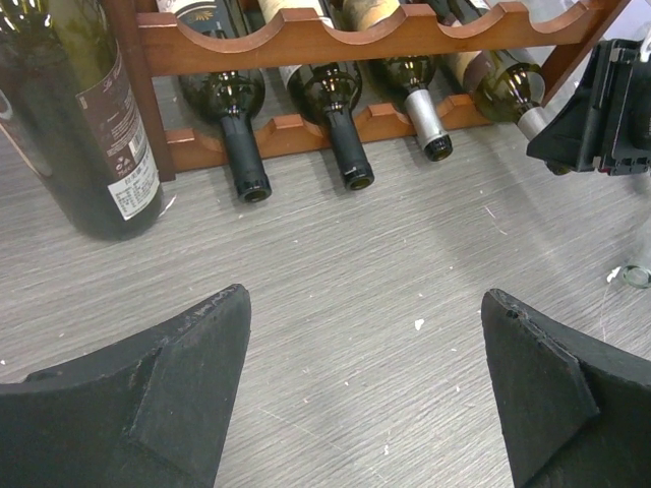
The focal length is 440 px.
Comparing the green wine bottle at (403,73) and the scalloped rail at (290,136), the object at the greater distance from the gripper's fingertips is the green wine bottle.
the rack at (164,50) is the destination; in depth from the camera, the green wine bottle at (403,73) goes closer
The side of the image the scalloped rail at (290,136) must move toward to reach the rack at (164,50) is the left.
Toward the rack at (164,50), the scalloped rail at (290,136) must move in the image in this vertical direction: up.
